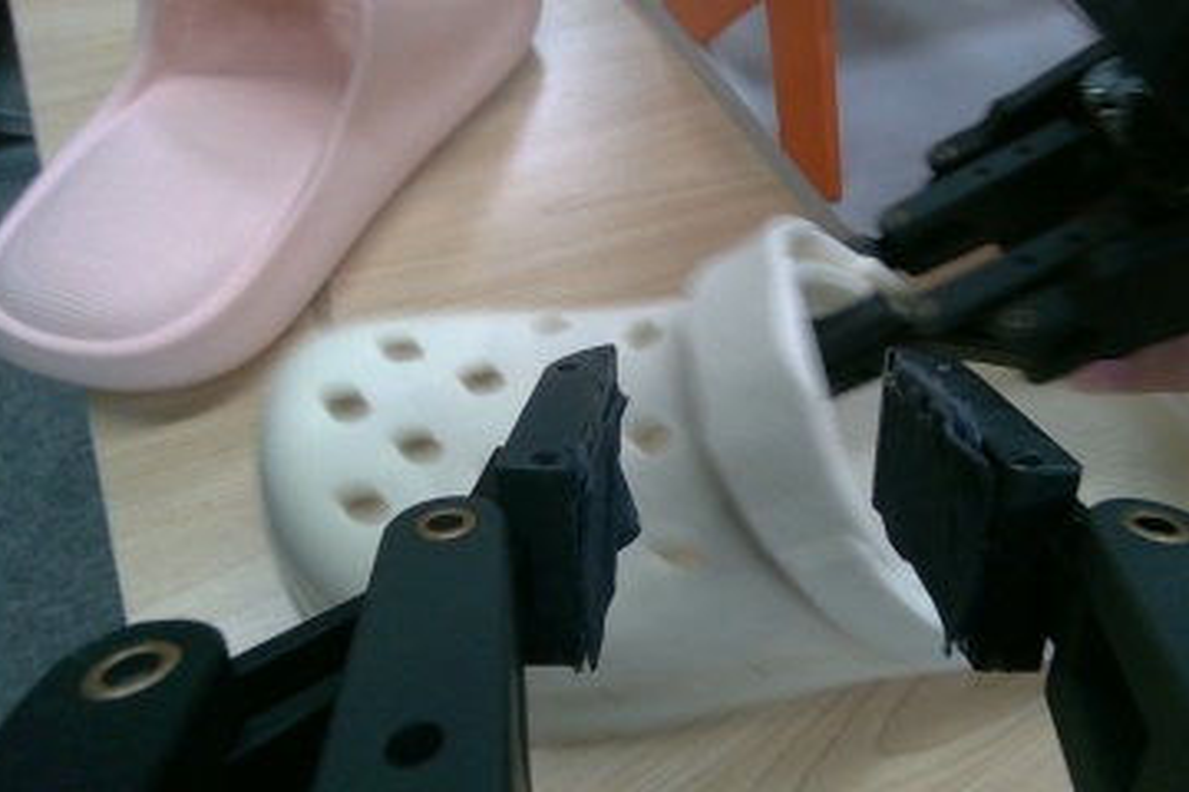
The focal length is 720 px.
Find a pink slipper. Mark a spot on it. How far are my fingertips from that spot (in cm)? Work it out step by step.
Where the fingertips would meet: at (744, 409), depth ≈ 11.2 cm
Pink slipper: at (173, 239), depth ≈ 21.7 cm
Ahead = object depth - fingertip depth = 21.7 - 11.2 = 10.5 cm
Right of the fingertips ≈ -16.5 cm
Down from the fingertips ≈ -5.0 cm
Straight-line distance = √(ahead² + right² + down²) = √(10.5² + (-16.5)² + (-5.0)²) = 20.2 cm
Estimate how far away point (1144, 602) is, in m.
0.061
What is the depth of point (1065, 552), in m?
0.075
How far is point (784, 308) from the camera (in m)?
0.137
